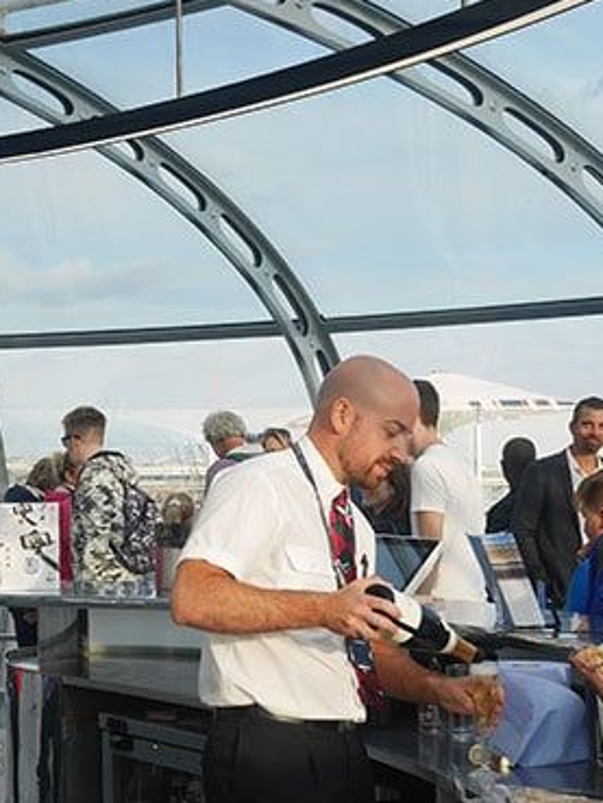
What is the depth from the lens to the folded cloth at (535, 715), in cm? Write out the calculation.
Edge pixels: (541, 661), (541, 768)
True size parallel to the image plane ≈ 22.1 cm
Size in the image = 768 − 661 = 107 px
Focal length ≈ 1670 px
Depth = focal length × true size ÷ size in the image = 1670 × 22.1 ÷ 107 = 344.9 cm
